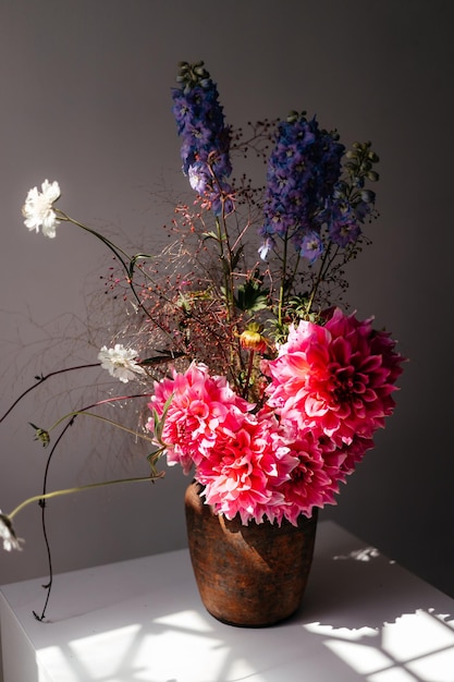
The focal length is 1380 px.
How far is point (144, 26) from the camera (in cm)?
224.5
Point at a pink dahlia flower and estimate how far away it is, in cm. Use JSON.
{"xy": [335, 378], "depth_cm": 173.9}
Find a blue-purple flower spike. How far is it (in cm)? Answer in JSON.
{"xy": [203, 135], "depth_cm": 180.0}
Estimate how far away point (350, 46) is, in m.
2.47
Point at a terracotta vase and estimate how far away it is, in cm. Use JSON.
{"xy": [247, 564], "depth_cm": 189.7}
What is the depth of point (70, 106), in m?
2.20
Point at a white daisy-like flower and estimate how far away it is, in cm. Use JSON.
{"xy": [41, 208], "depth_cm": 178.2}
